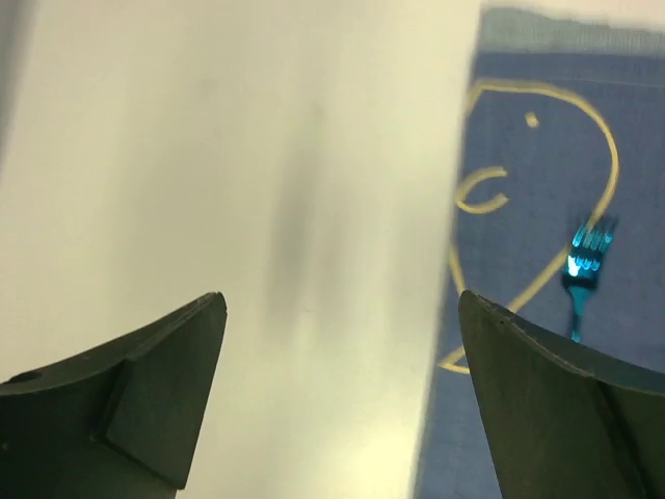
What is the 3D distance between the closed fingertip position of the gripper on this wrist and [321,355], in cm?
15.1

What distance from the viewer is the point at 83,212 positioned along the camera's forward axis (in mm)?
318

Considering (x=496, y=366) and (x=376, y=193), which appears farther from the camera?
(x=376, y=193)

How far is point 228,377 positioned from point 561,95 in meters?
0.315

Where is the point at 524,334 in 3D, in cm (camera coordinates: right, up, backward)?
(4.6, -2.1, -10.0)

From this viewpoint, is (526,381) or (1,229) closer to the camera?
(526,381)

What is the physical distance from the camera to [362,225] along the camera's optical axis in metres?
0.296

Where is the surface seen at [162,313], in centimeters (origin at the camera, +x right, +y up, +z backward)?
(-13.2, -4.7, -30.4)

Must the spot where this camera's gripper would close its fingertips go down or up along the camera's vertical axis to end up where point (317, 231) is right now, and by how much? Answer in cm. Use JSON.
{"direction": "up", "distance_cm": 3.3}

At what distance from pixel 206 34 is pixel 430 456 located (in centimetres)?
36.1

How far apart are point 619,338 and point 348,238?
195mm

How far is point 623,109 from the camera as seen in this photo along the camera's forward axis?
282 millimetres

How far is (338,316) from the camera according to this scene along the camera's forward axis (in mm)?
291

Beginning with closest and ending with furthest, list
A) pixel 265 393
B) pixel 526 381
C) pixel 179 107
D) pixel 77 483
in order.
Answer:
pixel 77 483 → pixel 526 381 → pixel 265 393 → pixel 179 107

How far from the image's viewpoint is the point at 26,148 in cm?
33.1

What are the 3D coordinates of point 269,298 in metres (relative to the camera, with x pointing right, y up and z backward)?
(-0.050, -0.036, -0.297)

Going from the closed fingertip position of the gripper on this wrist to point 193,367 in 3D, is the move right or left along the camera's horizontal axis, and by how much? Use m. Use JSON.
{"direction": "left", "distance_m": 0.044}

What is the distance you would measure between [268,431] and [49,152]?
283mm

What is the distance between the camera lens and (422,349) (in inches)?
11.12

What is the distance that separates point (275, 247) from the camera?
0.301 m

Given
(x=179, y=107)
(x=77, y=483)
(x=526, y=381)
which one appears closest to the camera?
(x=77, y=483)

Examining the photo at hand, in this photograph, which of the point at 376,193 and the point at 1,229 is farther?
the point at 1,229

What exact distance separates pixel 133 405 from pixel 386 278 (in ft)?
0.719

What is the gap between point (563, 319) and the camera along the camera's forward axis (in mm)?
273

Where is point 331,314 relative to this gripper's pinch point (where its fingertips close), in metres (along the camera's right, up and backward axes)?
(-0.005, -0.027, -0.142)

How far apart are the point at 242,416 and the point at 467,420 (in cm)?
15.7

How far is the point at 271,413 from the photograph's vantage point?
0.289 metres
